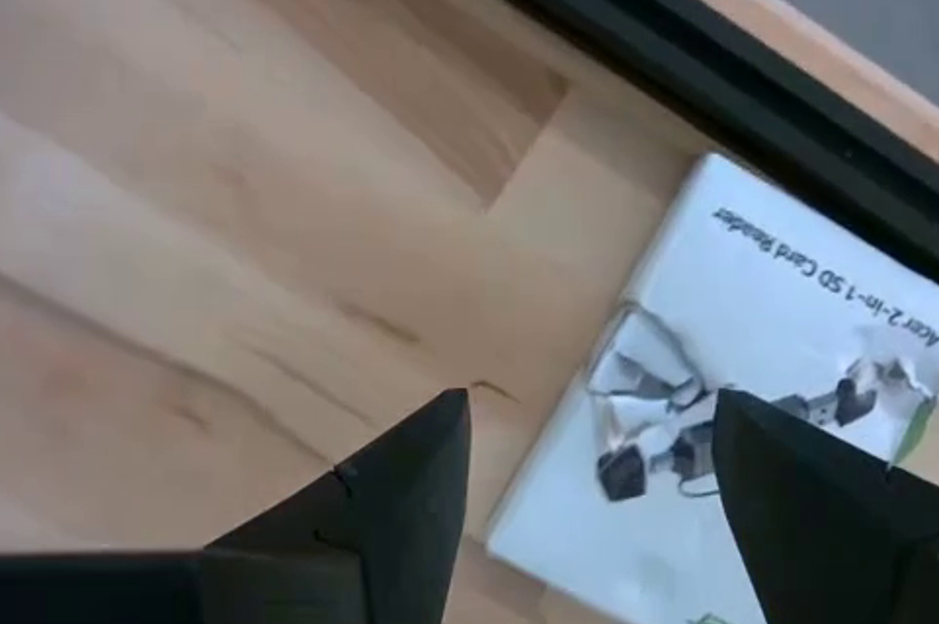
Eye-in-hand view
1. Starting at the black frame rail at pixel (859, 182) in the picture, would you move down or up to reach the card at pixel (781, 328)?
down
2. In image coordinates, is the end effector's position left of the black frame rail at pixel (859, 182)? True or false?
true
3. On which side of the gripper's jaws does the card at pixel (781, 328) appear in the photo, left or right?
right
